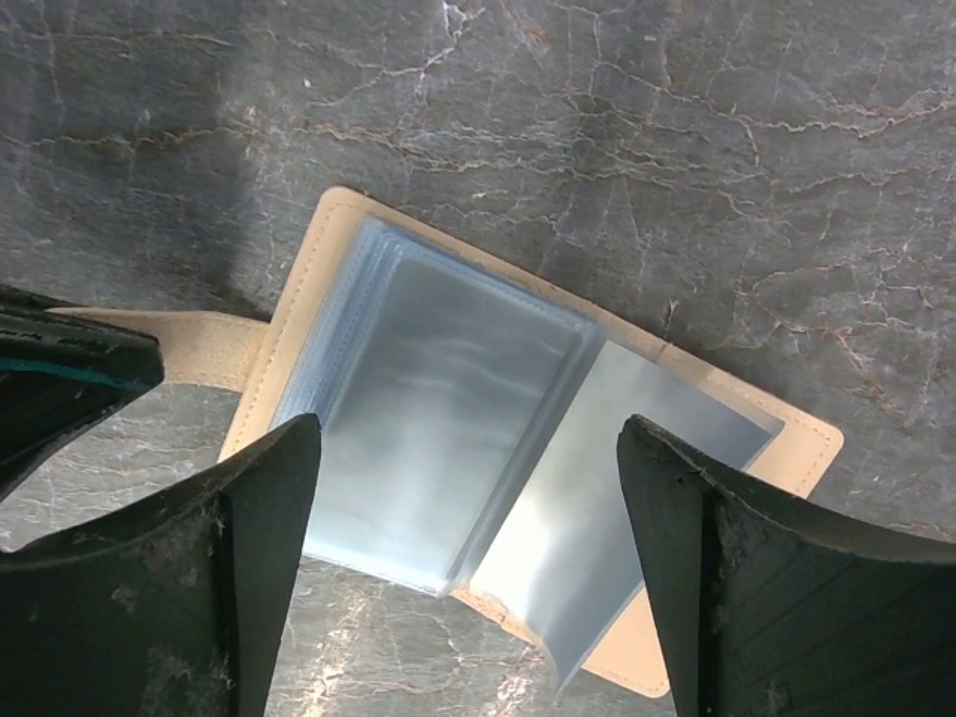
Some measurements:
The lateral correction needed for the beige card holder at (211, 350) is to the left.
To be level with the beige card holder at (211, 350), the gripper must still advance 20 mm.
